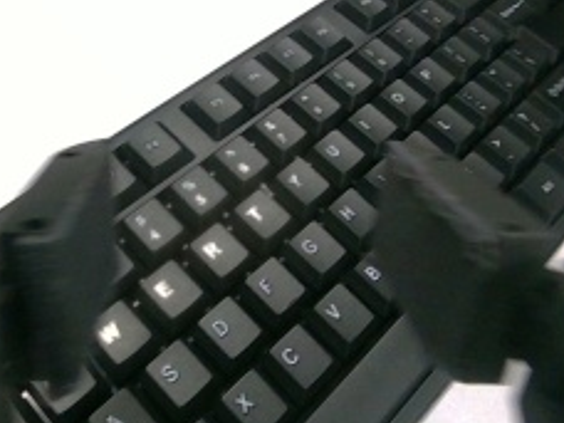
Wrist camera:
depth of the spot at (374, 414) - 14.8 centimeters
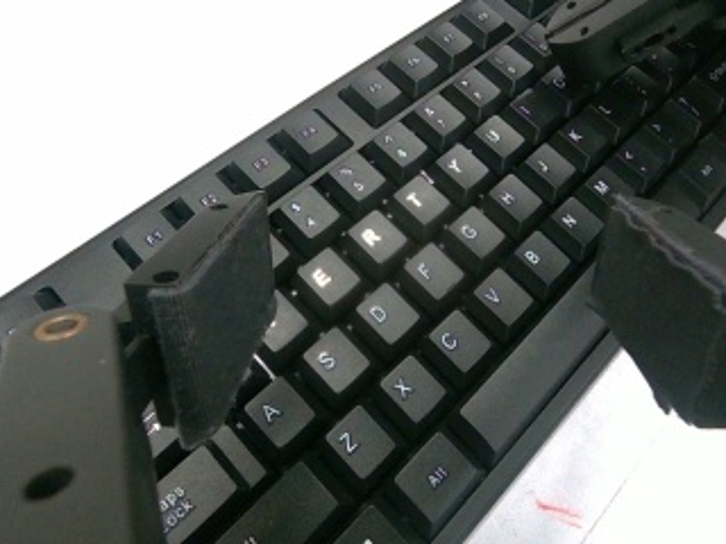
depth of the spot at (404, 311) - 13.6 centimeters
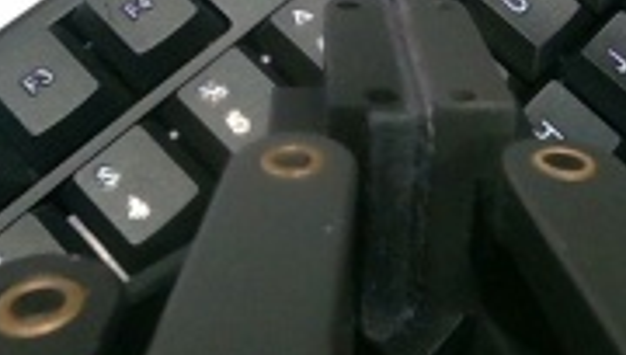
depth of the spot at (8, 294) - 6.7 centimeters
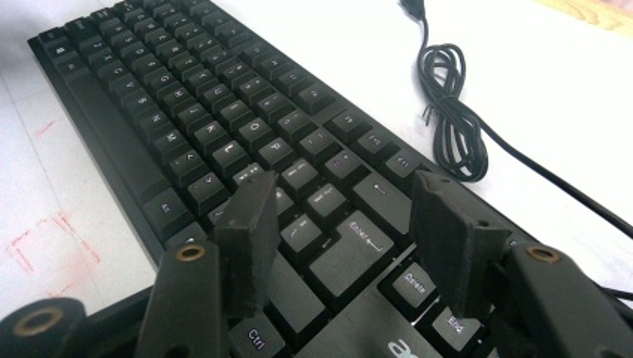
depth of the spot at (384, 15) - 27.6 centimeters
